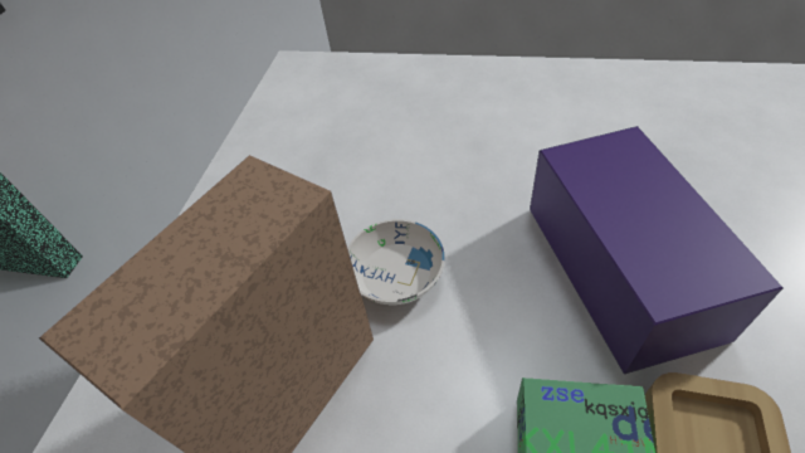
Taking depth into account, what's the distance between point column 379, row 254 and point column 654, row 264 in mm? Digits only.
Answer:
159
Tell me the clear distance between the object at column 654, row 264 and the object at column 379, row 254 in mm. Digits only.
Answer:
68
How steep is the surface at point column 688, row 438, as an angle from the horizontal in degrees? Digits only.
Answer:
0
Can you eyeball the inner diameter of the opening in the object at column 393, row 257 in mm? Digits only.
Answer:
59
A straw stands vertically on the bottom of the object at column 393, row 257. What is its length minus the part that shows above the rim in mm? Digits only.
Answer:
14
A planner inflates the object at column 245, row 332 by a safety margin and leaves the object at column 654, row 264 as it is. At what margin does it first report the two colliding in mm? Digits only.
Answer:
122
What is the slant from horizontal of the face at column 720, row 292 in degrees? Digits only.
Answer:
0
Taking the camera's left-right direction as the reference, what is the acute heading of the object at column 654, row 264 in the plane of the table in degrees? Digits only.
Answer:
76
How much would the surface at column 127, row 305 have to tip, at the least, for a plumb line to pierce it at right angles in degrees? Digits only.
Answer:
0
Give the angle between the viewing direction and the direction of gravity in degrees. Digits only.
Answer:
40
